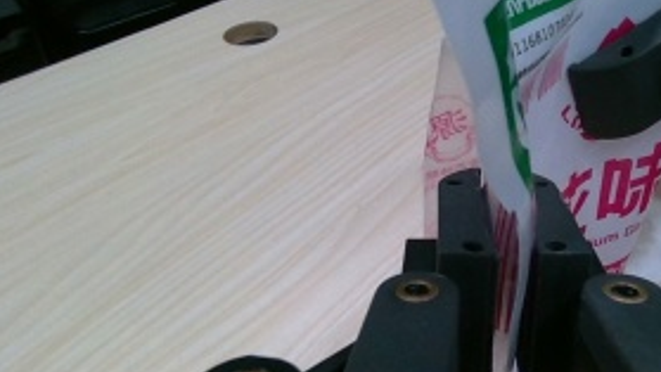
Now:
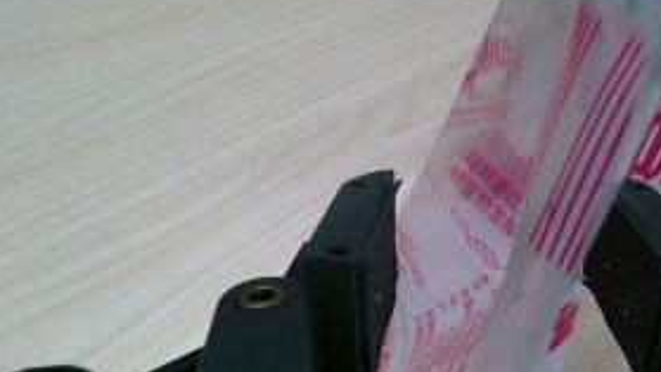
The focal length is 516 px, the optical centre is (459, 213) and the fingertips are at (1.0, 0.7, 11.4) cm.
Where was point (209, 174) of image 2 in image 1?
[298, 245]
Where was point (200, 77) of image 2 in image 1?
[278, 156]
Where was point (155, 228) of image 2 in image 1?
[262, 299]
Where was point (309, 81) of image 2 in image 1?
[369, 145]
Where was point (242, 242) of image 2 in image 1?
[333, 303]
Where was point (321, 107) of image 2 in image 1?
[382, 168]
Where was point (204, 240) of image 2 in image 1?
[302, 305]
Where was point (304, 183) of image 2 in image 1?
[377, 242]
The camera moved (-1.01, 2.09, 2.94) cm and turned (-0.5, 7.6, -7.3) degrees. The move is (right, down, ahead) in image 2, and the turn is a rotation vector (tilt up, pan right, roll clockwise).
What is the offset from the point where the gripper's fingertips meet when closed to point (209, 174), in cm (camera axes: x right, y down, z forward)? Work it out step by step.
Match in image 1: (298, 245)
Lens distortion: small
With the camera's turn undone = (298, 245) rotated by (0.5, -7.6, 7.3) degrees = (217, 216)
Parallax in y = 216 - 174 = 42 px
Pixels from centre = 216 - 213 = 3 px
Depth = (focal length * move down - pixels from centre * move ahead) / parallax = (516 * 2.09 - 3 * 2.94) / 42 = (1078.44 - 8.82) / 42 = 1069.62 / 42 = 25.5 cm
Right of the camera = (x - centre x) * depth / focal length = (209 - 459) * 25.5 / 516 = -12.4 cm
Down from the camera = (y - centre y) * depth / focal length = (174 - 213) * 25.5 / 516 = -1.9 cm
From the fingertips = (right, down, depth) - fingertips = (-12.4, -1.9, 25.5) - (1.0, 0.7, 11.4) = (-13.4, -2.6, 14.1) cm
If I closed now, would that point be between the fingertips? no
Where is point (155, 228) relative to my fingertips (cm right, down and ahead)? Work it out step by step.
Match in image 1: (262, 299)
Lens distortion: small
With the camera's turn undone = (262, 299) rotated by (0.5, -7.6, 7.3) degrees = (169, 268)
Parallax in y = 268 - 228 = 40 px
Pixels from centre = 268 - 213 = 55 px
Depth = (focal length * move down - pixels from centre * move ahead) / parallax = (516 * 2.09 - 55 * 2.94) / 40 = (1078.44 - 161.7) / 40 = 916.74 / 40 = 22.9 cm
Right of the camera = (x - centre x) * depth / focal length = (155 - 459) * 22.9 / 516 = -13.5 cm
Down from the camera = (y - centre y) * depth / focal length = (228 - 213) * 22.9 / 516 = 0.7 cm
From the fingertips = (right, down, depth) - fingertips = (-13.5, 0.7, 22.9) - (1.0, 0.7, 11.4) = (-14.5, 0.0, 11.5) cm
If I closed now, would that point be between the fingertips? no
